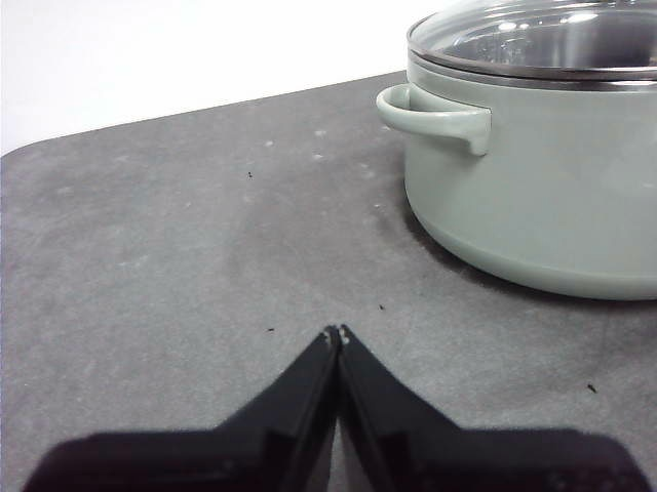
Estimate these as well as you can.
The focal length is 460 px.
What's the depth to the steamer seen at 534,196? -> Around 9.4 in.
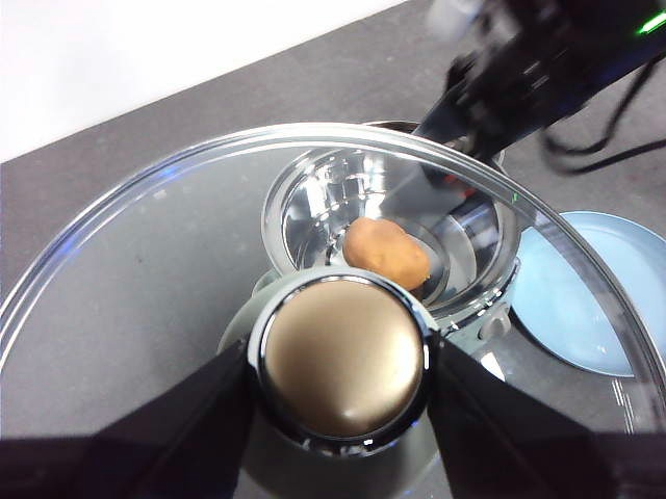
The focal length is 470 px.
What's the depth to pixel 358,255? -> Around 18.6 in.
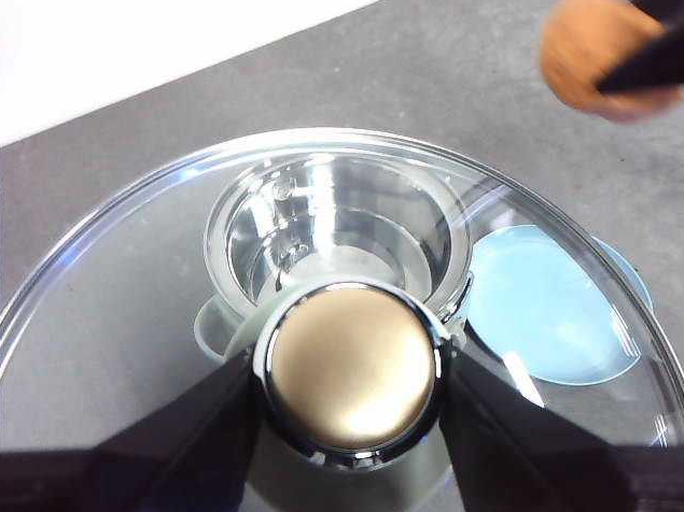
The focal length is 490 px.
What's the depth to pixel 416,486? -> Around 4.6 in.
